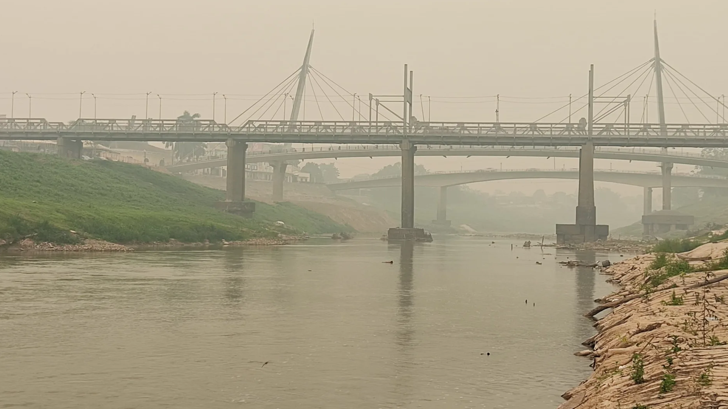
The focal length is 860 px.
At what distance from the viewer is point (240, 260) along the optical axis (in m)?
65.2

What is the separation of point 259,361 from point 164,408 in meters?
5.31

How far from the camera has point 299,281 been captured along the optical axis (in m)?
47.8

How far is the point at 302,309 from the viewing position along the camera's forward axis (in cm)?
3466

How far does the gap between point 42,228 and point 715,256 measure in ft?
161

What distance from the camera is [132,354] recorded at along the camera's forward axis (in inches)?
930

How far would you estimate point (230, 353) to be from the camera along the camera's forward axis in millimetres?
23893

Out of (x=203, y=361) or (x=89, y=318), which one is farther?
(x=89, y=318)

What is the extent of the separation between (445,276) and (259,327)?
1041 inches

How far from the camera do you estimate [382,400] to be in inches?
730

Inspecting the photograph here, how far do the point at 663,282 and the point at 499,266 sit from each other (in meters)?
32.5

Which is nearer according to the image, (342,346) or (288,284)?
(342,346)

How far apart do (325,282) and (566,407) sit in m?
32.3

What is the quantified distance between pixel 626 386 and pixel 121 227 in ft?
218

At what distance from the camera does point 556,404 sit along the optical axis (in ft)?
59.4

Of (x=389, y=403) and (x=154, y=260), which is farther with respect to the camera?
(x=154, y=260)

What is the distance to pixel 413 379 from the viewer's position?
20.7 meters

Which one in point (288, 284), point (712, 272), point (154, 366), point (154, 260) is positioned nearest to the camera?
point (154, 366)

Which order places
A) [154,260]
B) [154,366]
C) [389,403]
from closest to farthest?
[389,403] → [154,366] → [154,260]

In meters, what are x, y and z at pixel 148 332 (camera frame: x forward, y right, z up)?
(27.67, -6.85, -4.06)

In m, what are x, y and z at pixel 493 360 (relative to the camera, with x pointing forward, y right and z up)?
(23.45, 3.56, -4.28)

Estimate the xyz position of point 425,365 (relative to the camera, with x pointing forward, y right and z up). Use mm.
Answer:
(22641, 1638, -4244)

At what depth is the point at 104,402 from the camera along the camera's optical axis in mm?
17849
